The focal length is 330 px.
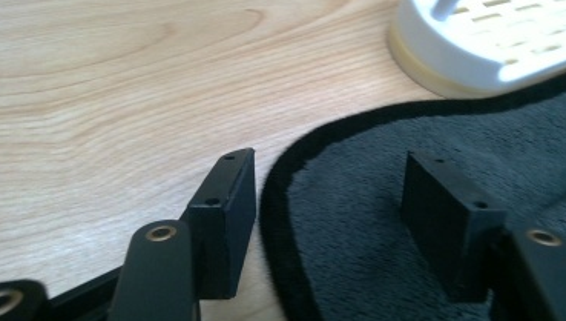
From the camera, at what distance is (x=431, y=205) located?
0.079 m

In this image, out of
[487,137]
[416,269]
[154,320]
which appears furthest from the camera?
[487,137]

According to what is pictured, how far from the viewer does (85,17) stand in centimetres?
14.6

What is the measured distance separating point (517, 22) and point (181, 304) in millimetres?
196

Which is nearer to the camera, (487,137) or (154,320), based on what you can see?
(154,320)

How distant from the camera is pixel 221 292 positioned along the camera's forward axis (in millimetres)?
72

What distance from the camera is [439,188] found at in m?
0.076

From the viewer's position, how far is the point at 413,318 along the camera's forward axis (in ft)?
0.271

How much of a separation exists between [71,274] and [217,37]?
0.106 metres

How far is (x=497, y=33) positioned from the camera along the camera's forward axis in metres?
0.154

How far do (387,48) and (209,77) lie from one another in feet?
0.281

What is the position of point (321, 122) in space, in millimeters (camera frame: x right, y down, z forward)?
(15, -15, 132)

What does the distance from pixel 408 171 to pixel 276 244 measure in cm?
4.5

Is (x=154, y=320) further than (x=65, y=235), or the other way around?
(x=65, y=235)

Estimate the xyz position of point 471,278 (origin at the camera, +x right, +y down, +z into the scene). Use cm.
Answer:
(4.0, 2.5, 6.8)

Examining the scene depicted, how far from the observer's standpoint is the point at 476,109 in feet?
0.452

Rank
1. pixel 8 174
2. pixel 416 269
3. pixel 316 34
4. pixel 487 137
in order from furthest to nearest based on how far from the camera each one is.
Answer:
pixel 316 34 → pixel 487 137 → pixel 8 174 → pixel 416 269

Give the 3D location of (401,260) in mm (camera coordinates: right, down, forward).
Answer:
(32, 27, 89)

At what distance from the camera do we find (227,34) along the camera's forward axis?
15.1 cm

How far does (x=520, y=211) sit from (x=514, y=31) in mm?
104

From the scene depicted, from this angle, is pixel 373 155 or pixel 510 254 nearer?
pixel 510 254

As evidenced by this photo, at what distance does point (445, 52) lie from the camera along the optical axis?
13.0 centimetres

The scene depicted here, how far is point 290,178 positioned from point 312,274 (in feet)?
0.106
